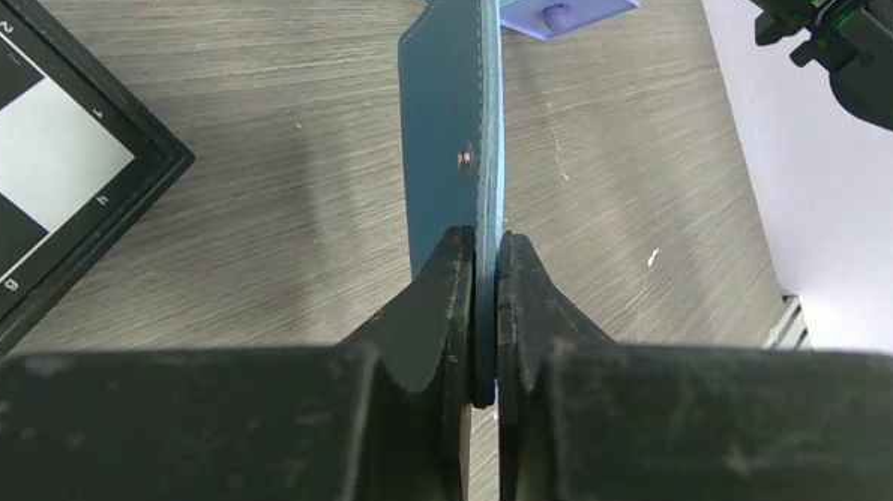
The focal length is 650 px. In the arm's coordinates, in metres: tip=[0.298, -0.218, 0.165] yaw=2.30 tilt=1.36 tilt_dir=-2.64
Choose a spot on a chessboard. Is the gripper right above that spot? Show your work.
Chessboard: at (18, 159)
Going straight down, the gripper lands at: (187, 314)
Offset right in the image ~ -0.069 m
Offset up in the image ~ 0.034 m
Image right, in the arm's axes = (cos(yaw), sin(yaw)) = (cos(2.30), sin(2.30)) = (-0.666, 0.746)
Image up, in the arm's axes = (-sin(yaw), cos(yaw)) = (-0.746, -0.666)
Move = offset right * image right + offset up * image up = -0.069 * (-0.666, 0.746) + 0.034 * (-0.746, -0.666) = (0.021, -0.074) m
Goal = tip + move = (0.298, -0.218) + (0.021, -0.074) = (0.319, -0.292) m
Length of the move = sqrt(0.021**2 + (-0.074)**2) = 0.077 m
Lined up (within 0.02 m)? 0.077 >= 0.02, so no
